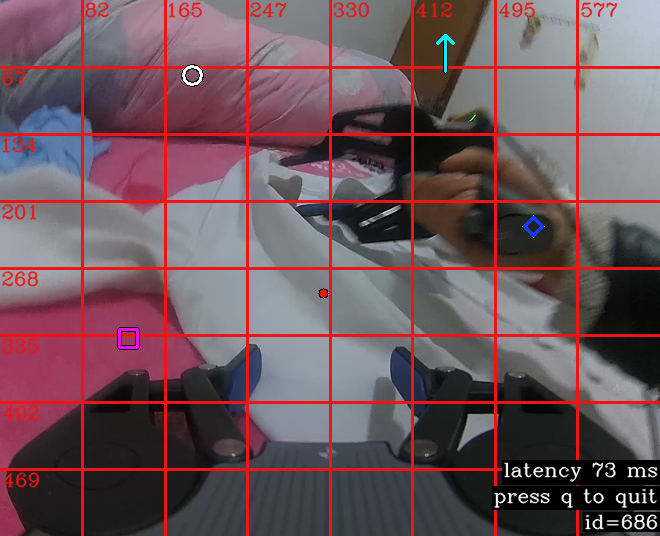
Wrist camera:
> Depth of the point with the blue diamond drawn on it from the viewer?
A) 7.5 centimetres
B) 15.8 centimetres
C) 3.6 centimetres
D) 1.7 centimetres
B
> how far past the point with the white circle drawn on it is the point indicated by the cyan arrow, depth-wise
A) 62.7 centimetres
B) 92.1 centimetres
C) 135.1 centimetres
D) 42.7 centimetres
C
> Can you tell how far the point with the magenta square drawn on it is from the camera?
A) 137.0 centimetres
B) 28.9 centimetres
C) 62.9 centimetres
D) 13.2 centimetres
D
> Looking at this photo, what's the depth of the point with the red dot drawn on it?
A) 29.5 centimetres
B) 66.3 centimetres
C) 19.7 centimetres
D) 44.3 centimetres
C
